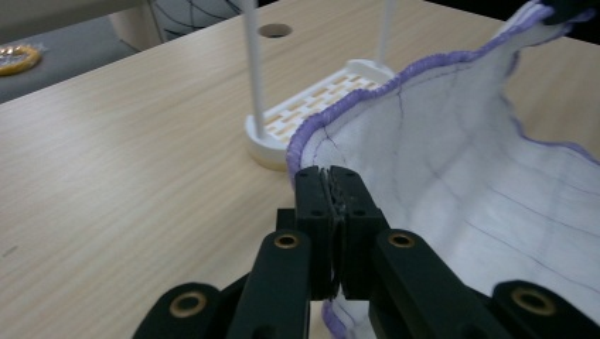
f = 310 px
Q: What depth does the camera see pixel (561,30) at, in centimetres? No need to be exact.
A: 20
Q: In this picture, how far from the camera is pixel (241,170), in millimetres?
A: 252
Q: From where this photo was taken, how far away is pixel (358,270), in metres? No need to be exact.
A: 0.08
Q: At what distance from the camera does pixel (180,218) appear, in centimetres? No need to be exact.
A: 22
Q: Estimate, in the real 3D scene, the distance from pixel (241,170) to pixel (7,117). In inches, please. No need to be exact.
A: 10
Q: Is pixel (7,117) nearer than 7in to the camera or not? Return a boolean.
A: false
